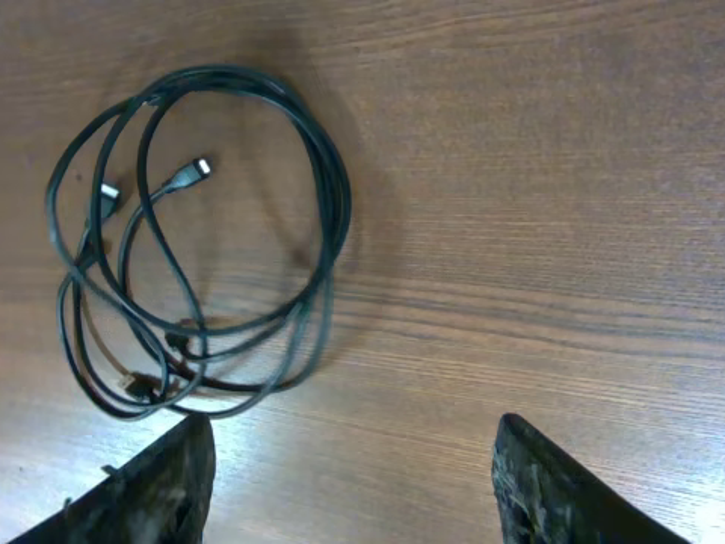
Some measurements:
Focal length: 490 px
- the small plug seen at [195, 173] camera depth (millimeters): 355
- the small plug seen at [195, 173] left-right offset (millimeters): 117 left
